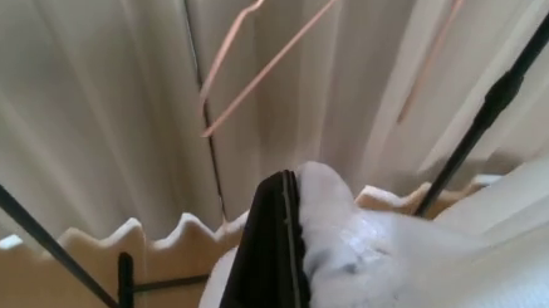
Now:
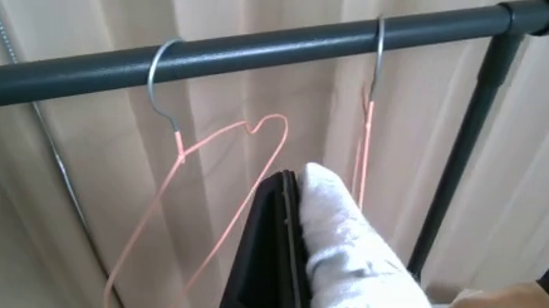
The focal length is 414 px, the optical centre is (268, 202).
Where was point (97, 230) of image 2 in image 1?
[189, 11]
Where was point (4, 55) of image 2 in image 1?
out of view
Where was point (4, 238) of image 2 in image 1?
[101, 7]
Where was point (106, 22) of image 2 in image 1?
out of view
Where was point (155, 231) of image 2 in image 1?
[243, 25]
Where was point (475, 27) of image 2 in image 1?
out of view
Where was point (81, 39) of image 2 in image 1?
out of view
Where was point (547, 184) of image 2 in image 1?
out of view
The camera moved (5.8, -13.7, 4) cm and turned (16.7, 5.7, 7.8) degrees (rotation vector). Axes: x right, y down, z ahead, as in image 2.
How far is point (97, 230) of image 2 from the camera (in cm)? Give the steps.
Same point in image 1: (189, 11)
Lens distortion: small
Without the rotation = (189, 11) rotated by (-16.7, -5.7, -7.8) degrees = (137, 154)
Shift in y = 154 - 230 = -76 px
Pixels from centre = 154 - 202 = -48 px
Depth = (focal length · move down - pixels from centre · move ahead) / shift = (414 · (-13.7) - (-48) · 4) / (-76) = (-5671.8 - (-192)) / (-76) = -5479.8 / (-76) = 72.1 cm
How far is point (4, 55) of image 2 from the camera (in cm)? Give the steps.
Same point in image 1: out of view, so can't triangulate
Estimated depth ≈ 48.4 cm
